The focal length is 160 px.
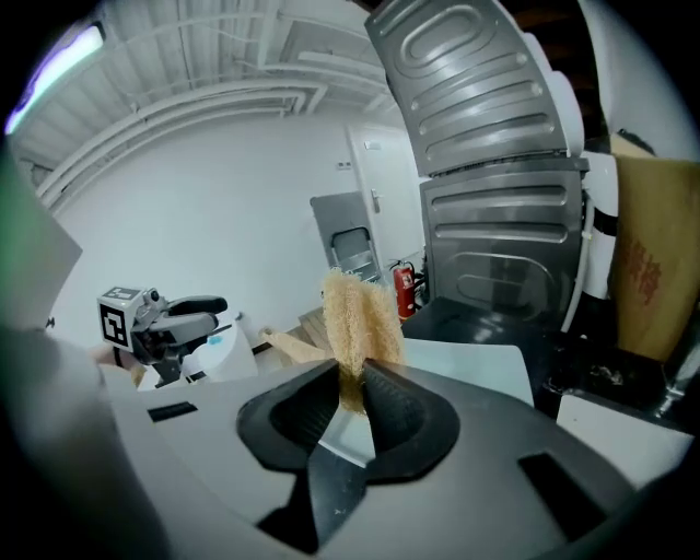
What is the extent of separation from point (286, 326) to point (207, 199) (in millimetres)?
1578

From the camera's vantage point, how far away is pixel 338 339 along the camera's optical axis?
0.107 m

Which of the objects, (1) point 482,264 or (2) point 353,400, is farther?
(1) point 482,264

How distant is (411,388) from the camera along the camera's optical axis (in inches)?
2.53

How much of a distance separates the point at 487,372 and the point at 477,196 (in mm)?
473

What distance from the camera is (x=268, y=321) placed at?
66.86 inches

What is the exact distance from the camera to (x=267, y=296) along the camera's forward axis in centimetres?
165.6

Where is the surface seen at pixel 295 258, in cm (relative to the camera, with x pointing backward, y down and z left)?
(-175.3, -22.4, 61.9)

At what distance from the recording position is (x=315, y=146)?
5.301 feet

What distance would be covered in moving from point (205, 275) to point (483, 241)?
202.6 cm

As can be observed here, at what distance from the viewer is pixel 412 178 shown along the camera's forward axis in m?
2.498

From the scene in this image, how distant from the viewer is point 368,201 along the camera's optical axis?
2.093m

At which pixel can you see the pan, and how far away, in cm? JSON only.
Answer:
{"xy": [470, 366], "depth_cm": 17.6}

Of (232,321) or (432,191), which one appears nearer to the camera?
(432,191)

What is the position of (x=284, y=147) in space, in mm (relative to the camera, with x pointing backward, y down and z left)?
(-1449, -1443, 735)

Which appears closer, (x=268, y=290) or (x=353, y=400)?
(x=353, y=400)

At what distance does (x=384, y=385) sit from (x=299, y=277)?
183.7cm

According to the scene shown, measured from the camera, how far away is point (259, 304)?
162.3cm
